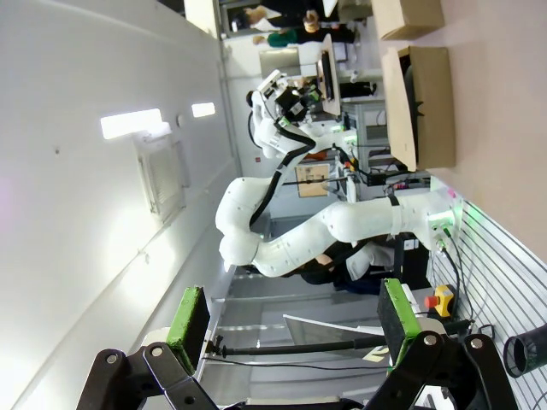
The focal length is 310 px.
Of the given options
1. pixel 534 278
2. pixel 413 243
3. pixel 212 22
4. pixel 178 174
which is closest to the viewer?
pixel 534 278

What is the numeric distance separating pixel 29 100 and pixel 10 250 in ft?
2.894

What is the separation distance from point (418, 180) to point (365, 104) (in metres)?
0.784

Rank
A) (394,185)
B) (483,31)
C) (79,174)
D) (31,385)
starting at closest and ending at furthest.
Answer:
1. (483,31)
2. (31,385)
3. (79,174)
4. (394,185)

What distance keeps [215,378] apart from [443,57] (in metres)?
3.665

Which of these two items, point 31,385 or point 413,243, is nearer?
point 31,385

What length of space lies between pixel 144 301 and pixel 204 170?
2256mm

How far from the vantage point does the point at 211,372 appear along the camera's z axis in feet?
10.785

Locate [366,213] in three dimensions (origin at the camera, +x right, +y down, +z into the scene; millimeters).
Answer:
(262, 6, 851)

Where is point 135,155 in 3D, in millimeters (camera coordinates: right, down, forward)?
(-1237, -503, 2575)

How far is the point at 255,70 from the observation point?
17.726 ft

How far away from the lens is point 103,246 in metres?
2.029

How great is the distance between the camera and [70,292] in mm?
1631

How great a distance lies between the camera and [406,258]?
2.200 meters

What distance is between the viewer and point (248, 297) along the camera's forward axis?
4399mm

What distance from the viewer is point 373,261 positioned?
8.938ft

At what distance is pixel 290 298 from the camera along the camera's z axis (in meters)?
4.333

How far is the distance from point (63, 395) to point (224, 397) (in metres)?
2.045

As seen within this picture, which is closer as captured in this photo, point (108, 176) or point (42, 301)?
point (42, 301)

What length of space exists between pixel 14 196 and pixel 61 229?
0.416m

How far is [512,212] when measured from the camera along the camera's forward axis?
0.366 meters

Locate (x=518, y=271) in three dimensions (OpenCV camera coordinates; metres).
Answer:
(0.522, 0.126, 0.508)
